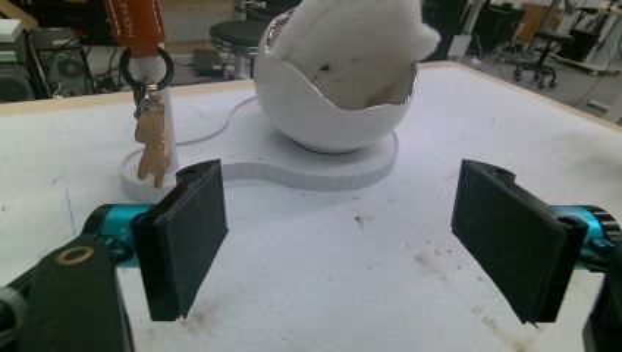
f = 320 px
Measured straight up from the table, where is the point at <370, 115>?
Its height is 0.067 m.
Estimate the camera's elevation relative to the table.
It's 0.158 m up.
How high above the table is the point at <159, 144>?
It's 0.044 m up.
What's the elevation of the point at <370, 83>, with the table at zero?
Its height is 0.068 m.
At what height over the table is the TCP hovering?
I'd estimate 0.089 m.
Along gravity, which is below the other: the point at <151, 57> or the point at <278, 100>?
The point at <278, 100> is lower.
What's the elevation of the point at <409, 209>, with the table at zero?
Its height is 0.000 m.
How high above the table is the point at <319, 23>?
Its height is 0.120 m.
